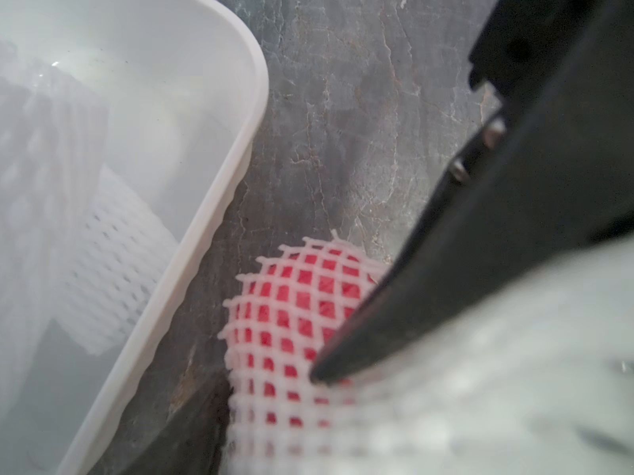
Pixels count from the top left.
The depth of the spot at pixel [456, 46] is 10.0 in.
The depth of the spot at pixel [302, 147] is 7.7 in.
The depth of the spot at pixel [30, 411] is 5.0 in.
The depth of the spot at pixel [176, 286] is 3.9 in.
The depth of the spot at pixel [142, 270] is 4.8 in.
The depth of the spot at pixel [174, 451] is 2.4 in.
